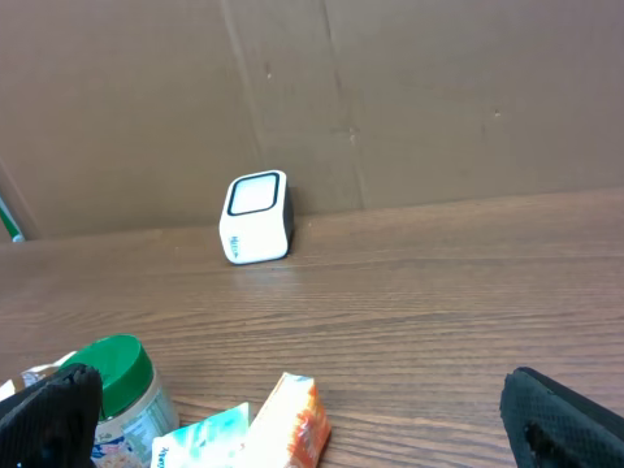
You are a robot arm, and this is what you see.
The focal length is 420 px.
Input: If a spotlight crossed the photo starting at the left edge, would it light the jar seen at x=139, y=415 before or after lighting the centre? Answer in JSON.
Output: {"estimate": "before"}
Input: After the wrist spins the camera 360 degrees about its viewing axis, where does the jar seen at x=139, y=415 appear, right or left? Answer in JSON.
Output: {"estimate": "left"}
